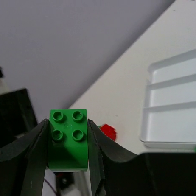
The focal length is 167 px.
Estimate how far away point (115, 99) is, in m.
0.647
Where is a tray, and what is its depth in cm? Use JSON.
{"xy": [178, 101], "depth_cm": 45.2}
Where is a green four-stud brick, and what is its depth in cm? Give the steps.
Position in the image: (67, 136)
Endpoints: (67, 109), (67, 171)
Span in pixels = 171 − 109 = 62 px
Actual span ≈ 5.0 cm
Depth = focal length × actual span ÷ span in pixels = 167 × 5.0 ÷ 62 = 13.5 cm
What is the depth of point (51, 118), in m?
0.139
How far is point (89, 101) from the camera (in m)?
0.771
